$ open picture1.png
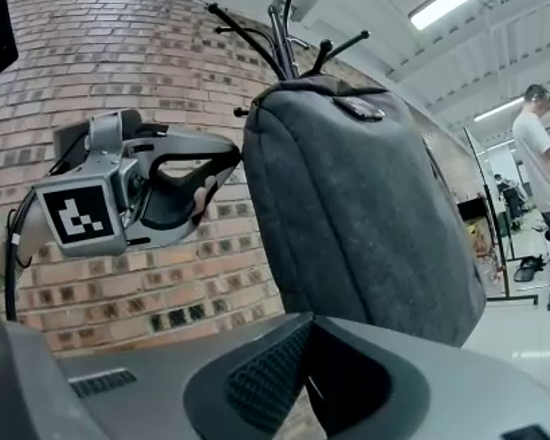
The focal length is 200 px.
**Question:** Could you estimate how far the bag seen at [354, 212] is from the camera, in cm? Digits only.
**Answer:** 15.5

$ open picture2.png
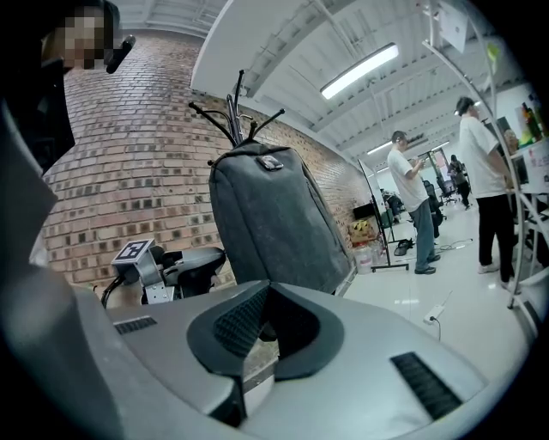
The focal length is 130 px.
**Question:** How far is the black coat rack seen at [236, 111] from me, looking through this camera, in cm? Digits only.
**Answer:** 42.6

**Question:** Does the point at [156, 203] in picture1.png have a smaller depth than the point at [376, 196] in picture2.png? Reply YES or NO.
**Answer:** YES

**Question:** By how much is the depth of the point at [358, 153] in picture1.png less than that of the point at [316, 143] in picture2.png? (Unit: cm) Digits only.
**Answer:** 191.2

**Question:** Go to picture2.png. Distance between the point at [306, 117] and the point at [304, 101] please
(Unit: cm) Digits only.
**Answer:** 36.7

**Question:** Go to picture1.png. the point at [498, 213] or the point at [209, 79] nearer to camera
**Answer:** point at [209, 79]

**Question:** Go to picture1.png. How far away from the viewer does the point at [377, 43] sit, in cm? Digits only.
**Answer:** 151.2

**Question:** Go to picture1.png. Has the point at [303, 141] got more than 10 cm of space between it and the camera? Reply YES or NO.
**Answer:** YES

